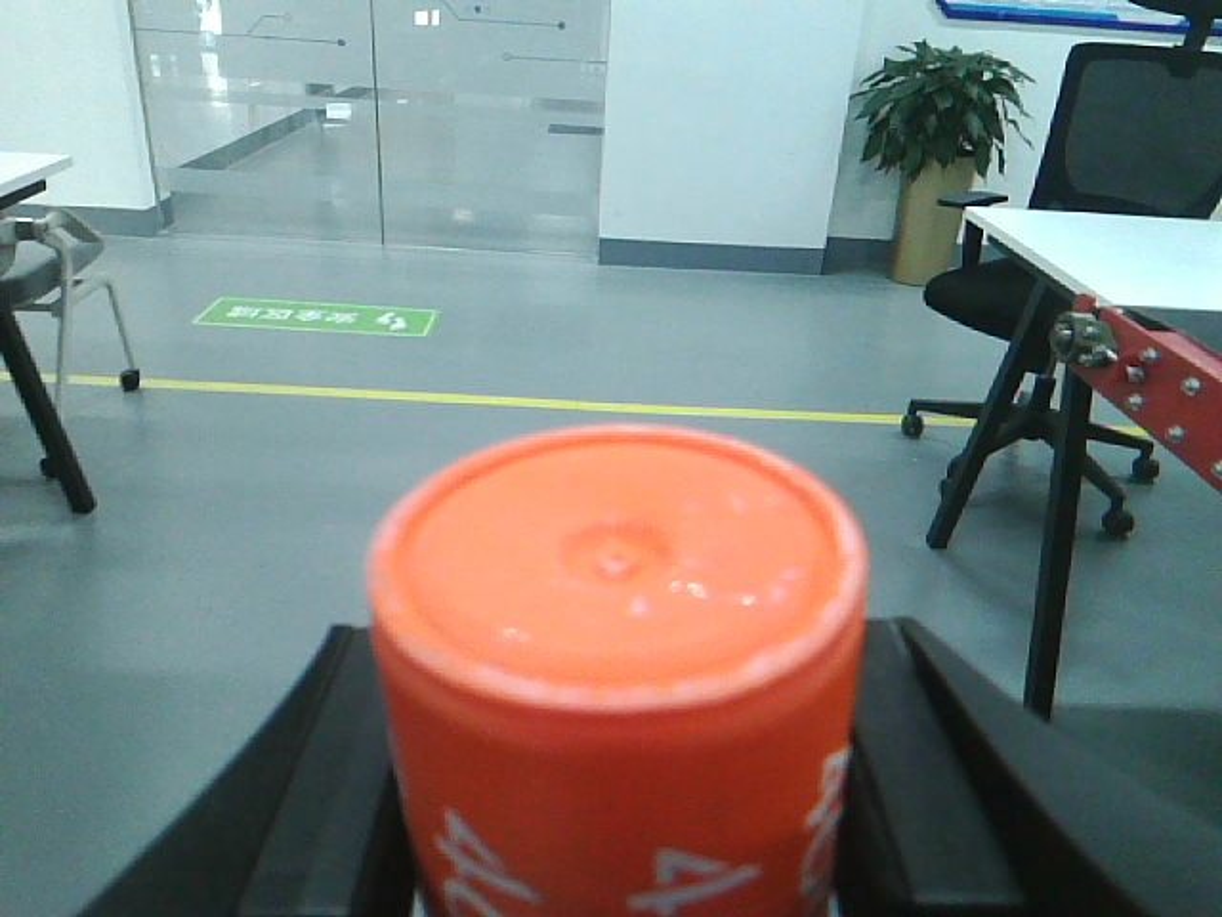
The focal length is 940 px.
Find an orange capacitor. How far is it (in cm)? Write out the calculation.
Pixel: (615, 595)
Opposite edges: (379, 671), (856, 671)
Apparent size = 856 − 379 = 477 px
Physical size ≈ 3.8 cm
Depth = focal length × physical size ÷ apparent size = 940 × 3.8 ÷ 477 = 7.5 cm
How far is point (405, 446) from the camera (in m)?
2.336
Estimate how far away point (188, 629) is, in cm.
166.3
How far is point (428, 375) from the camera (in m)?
2.751
